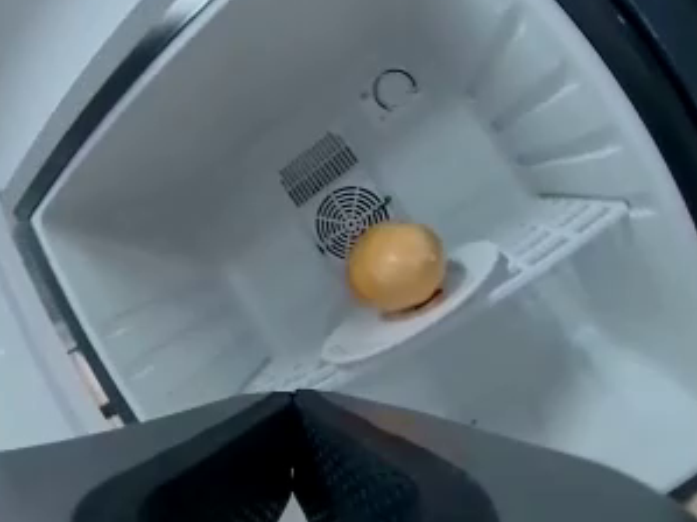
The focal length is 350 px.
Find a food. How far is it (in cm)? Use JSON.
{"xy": [399, 262], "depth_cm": 23.2}
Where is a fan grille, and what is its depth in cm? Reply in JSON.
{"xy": [341, 217], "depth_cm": 39.3}
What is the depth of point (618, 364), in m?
0.250
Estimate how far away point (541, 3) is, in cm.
14.4
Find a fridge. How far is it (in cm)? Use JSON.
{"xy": [497, 38], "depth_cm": 19.6}
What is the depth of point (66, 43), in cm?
114.7
